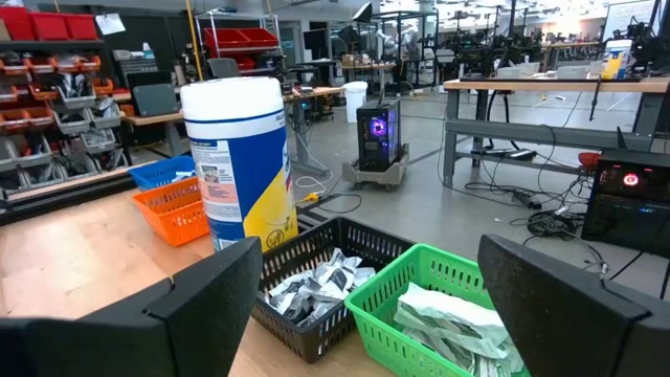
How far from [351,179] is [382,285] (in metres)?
2.395

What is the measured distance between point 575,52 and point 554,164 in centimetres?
133.0

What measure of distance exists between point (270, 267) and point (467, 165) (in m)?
3.082

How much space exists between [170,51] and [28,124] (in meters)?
2.604

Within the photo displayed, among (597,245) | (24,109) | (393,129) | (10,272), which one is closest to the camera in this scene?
(10,272)

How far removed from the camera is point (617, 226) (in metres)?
1.722

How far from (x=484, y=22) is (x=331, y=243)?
14.368 feet

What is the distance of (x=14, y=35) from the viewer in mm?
1509

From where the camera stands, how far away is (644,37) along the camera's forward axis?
1.871 meters

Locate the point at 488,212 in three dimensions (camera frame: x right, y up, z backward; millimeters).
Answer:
(1043, -153, -2321)

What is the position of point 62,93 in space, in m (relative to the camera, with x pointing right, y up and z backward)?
(-1.334, 0.467, -1.627)

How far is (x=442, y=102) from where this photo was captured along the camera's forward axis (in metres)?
4.634

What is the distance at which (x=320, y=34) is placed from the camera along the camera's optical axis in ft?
14.406

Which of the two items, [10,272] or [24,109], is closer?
[10,272]

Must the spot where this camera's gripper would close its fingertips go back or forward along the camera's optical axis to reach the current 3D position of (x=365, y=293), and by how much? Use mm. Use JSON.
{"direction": "forward", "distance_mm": 169}

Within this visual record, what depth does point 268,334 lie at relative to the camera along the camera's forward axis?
0.993ft

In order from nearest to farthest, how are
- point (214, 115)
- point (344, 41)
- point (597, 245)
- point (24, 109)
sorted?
point (214, 115)
point (24, 109)
point (597, 245)
point (344, 41)

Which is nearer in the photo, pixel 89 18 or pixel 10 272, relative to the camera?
pixel 10 272

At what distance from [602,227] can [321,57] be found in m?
3.710

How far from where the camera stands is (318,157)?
335.2 centimetres

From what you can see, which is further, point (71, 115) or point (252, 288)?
point (71, 115)

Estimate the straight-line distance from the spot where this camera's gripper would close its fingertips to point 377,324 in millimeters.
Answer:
156

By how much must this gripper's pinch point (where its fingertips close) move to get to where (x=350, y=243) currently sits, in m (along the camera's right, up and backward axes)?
(0.005, -0.043, -0.282)

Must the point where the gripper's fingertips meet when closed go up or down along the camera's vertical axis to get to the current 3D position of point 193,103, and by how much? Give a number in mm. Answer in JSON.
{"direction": "up", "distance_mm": 103}

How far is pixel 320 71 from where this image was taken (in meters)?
4.408

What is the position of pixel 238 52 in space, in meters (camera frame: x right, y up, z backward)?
(-1.205, 1.673, -4.121)

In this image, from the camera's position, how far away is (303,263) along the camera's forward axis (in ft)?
1.214
